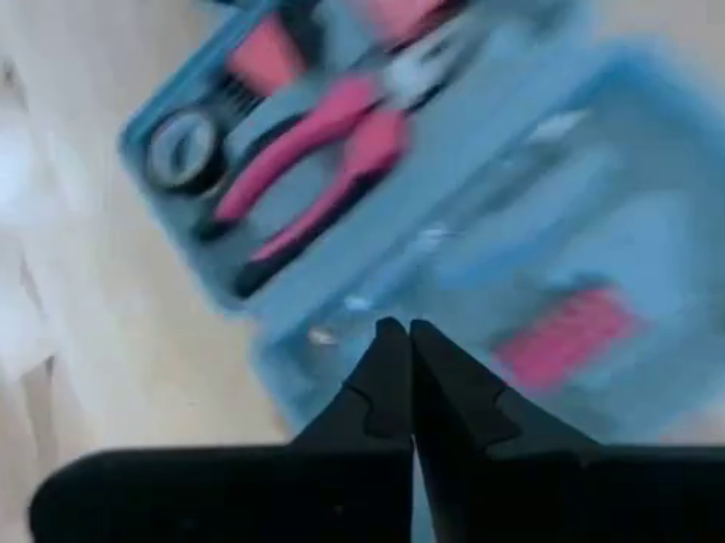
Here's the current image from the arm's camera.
Given the spot at (191, 64) and the spot at (361, 230), the farther one from the lens is the spot at (191, 64).
Given the spot at (245, 24) and the spot at (558, 368), the farther one from the lens is the spot at (245, 24).
From the viewpoint of this photo, the spot at (200, 267) is 0.23 meters away.
Along the camera's viewing axis, the spot at (224, 127) is 0.24 meters out.
From where the picture was taken, the spot at (172, 353) is about 0.26 meters away.
distance from the spot at (361, 230) to the spot at (558, 368) is roughly 0.10 meters
Going straight from the spot at (224, 127) to the spot at (191, 64) covers 0.04 meters.
